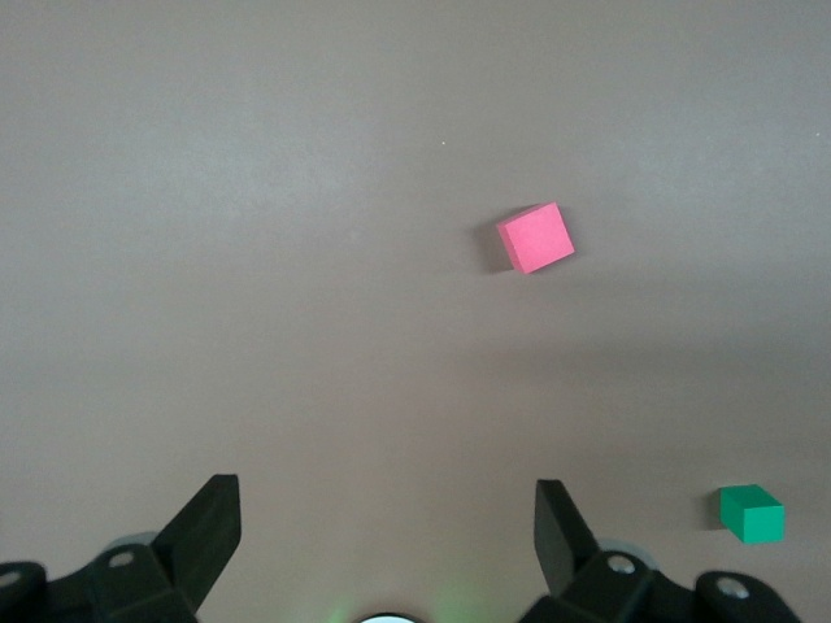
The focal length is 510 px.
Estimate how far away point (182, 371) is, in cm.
63.6
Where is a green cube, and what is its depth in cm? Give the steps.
Location: (751, 512)
Opposite edges: (753, 486), (753, 543)
Apparent size = 543 − 486 = 57 px
Actual size ≈ 7.1 cm
Depth = focal length × actual size ÷ apparent size = 510 × 7.1 ÷ 57 = 63.5 cm
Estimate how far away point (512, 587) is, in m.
0.694
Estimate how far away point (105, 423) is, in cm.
65.0
